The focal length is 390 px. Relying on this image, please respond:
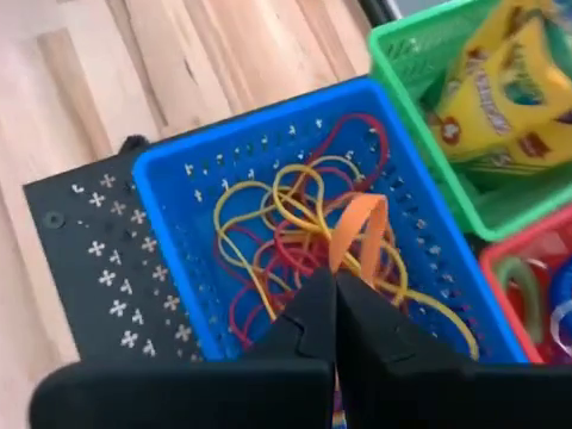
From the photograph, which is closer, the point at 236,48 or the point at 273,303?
the point at 273,303

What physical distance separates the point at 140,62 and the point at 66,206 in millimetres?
227

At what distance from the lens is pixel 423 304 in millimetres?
184

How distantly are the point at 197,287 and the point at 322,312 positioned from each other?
8.6cm

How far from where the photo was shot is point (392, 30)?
0.182 metres

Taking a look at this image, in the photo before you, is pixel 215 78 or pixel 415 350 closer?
pixel 415 350

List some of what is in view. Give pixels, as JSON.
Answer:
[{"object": "orange rubber band", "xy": [356, 230]}]

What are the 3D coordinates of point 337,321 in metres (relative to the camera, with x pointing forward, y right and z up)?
(0.083, 0.011, -0.023)

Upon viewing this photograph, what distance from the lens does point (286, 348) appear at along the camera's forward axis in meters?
0.062

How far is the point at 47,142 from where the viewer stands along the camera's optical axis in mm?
344

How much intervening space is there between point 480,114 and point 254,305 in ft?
0.456

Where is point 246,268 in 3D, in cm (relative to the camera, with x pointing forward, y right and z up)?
(19.3, -2.0, -2.7)

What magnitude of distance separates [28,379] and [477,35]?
0.374 m

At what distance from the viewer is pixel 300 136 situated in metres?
0.185

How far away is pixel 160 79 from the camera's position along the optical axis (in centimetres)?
37.3

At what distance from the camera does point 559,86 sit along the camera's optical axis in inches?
5.42

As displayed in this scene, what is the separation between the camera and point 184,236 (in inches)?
6.61

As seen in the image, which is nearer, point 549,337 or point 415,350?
point 415,350
